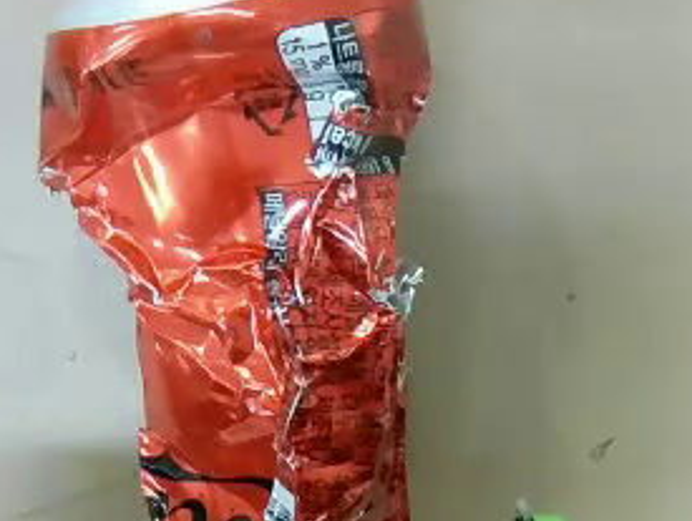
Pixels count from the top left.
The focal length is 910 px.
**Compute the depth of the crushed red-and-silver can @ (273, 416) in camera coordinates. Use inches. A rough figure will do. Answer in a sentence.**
I'd estimate 5 inches.

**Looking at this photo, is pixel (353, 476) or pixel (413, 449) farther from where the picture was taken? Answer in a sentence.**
It would be pixel (413, 449).

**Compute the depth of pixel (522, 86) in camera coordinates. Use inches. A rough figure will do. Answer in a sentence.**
I'd say 6 inches.

